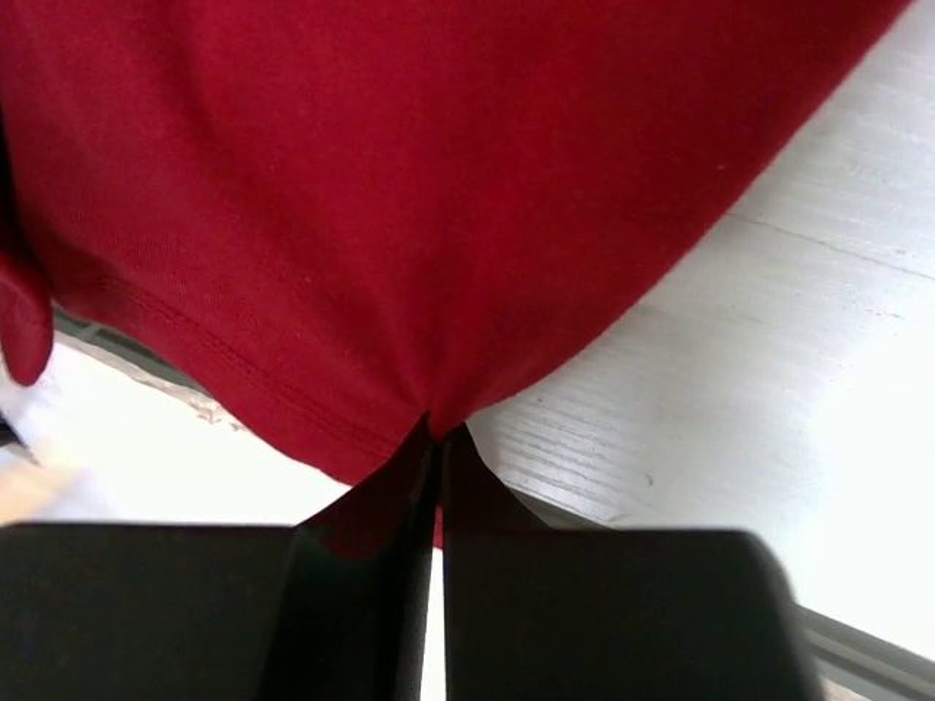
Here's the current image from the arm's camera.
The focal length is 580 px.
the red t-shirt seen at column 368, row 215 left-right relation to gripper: left
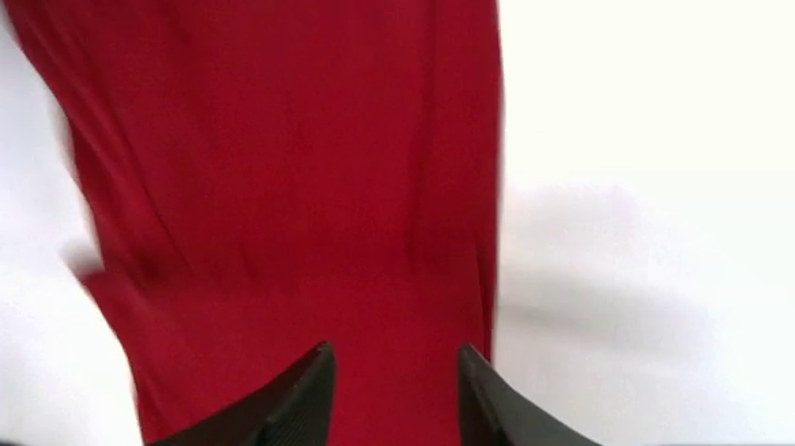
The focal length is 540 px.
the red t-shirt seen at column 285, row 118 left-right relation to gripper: left
